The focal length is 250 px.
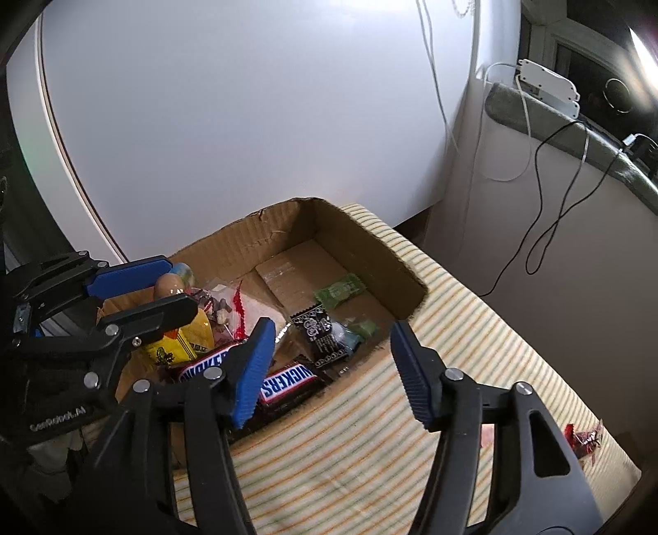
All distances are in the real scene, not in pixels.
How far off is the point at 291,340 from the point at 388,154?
0.315 meters

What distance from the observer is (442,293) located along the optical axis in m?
0.245

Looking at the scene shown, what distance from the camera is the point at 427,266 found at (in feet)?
0.884

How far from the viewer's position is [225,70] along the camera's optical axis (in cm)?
16.7

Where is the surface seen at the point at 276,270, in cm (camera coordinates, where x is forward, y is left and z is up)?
(26.3, 5.7, -1.2)

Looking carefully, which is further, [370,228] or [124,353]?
[370,228]

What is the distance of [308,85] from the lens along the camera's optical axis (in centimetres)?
22.6

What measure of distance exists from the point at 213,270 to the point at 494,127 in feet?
1.741

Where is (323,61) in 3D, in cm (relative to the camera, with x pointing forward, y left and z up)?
(21.4, 0.8, 21.5)

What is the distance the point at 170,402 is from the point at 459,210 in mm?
622

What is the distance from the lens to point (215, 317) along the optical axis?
0.166 metres

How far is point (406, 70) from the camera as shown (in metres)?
0.276

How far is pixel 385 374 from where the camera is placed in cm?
19.5

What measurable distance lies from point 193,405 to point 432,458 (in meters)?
0.184

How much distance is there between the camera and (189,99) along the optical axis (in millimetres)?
165

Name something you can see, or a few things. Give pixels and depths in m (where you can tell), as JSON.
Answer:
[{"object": "cardboard box", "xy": [284, 231], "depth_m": 0.271}, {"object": "black snack packet", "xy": [323, 336], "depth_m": 0.196}, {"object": "striped cloth", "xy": [452, 329], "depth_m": 0.217}, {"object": "red wrapped candy", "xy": [584, 438]}]

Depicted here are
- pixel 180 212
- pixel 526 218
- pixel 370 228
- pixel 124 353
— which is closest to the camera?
pixel 124 353

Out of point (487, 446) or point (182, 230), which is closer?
point (487, 446)
